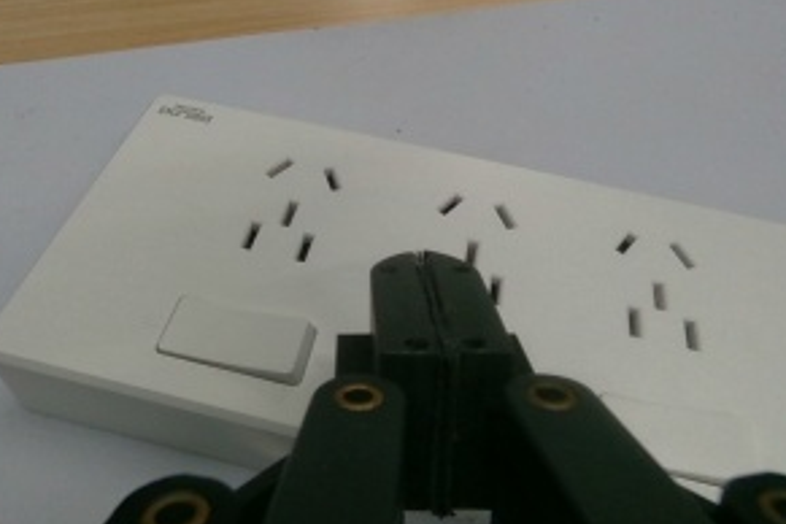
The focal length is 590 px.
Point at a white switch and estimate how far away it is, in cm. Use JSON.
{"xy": [252, 344], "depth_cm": 11.7}
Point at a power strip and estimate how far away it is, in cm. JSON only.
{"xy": [727, 317], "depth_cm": 13.2}
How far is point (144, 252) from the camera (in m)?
0.130
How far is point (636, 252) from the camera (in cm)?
14.1
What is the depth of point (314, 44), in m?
0.226
